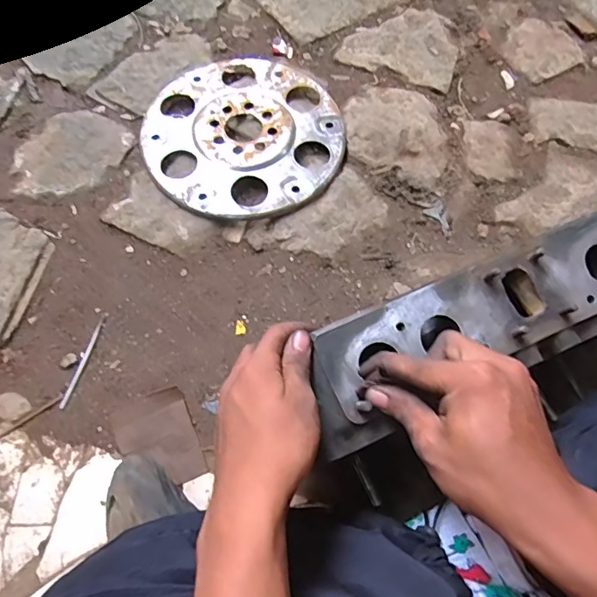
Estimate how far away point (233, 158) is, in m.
0.650
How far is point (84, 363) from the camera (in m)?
0.547
